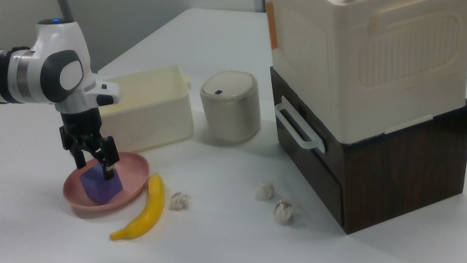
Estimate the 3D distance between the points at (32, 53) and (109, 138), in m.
0.239
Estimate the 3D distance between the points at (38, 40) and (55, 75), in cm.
8.5
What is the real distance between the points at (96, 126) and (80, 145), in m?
0.074
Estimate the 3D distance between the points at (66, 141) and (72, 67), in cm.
25.4
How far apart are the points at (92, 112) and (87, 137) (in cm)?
6.0
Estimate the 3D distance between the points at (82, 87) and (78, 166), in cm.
22.5
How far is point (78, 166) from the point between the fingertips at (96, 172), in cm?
4.6
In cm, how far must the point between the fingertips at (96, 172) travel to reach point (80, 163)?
4.6
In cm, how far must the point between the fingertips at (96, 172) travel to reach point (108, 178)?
4.9
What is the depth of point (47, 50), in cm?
89.7
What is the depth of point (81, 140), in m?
1.079
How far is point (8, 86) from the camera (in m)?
0.886
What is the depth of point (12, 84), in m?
0.883
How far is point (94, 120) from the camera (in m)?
1.044
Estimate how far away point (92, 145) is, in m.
1.063
